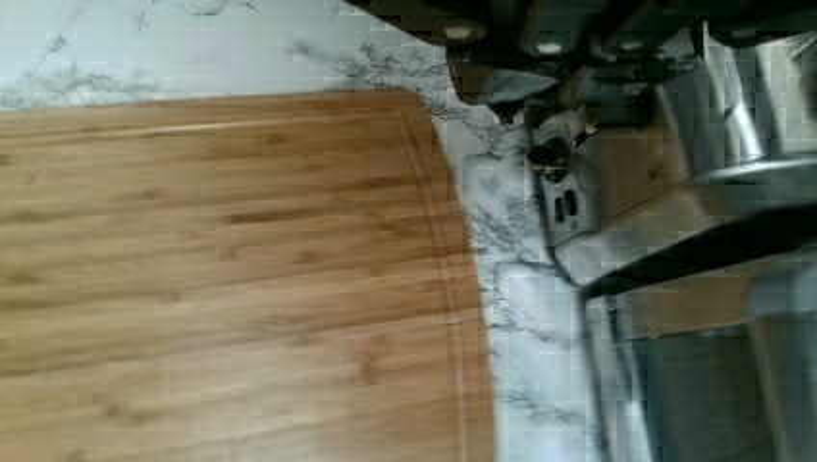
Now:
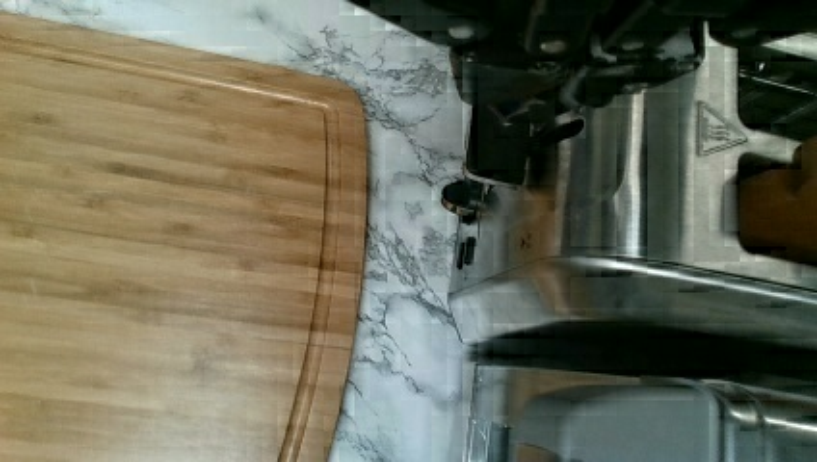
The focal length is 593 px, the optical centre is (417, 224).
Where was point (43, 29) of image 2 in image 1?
[124, 111]
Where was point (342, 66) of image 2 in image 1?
[389, 75]
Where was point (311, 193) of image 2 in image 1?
[407, 194]
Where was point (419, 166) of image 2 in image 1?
[483, 145]
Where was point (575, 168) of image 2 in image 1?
[680, 103]
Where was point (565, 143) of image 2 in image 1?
[663, 84]
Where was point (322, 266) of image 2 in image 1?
[437, 255]
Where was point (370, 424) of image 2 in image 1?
[514, 378]
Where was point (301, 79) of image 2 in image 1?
[364, 97]
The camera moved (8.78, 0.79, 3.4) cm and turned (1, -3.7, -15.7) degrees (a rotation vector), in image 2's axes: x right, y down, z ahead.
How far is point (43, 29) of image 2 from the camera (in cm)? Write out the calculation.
Same point in image 1: (124, 111)
Lens distortion: small
Without the rotation = (124, 111) rotated by (-1, 3.7, 15.7) degrees = (209, 57)
Disparity in x = 209 - 43 = 166 px
Pixels from centre = 209 - 417 = -208 px
Depth = (focal length * move right - pixels from centre * move ahead) / disparity = (593 * 8.78 - (-208) * 3.4) / 166 = (5206.54 - (-707.2)) / 166 = 5913.74 / 166 = 35.6 cm
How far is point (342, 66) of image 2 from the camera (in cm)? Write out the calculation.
Same point in image 1: (389, 75)
Lens distortion: small
Without the rotation = (389, 75) rotated by (-1, 3.7, 15.7) degrees = (467, 89)
Disparity in x = 467 - 342 = 125 px
Pixels from centre = 467 - 417 = 50 px
Depth = (focal length * move right - pixels from centre * move ahead) / disparity = (593 * 8.78 - 50 * 3.4) / 125 = (5206.54 - 170) / 125 = 5036.54 / 125 = 40.3 cm
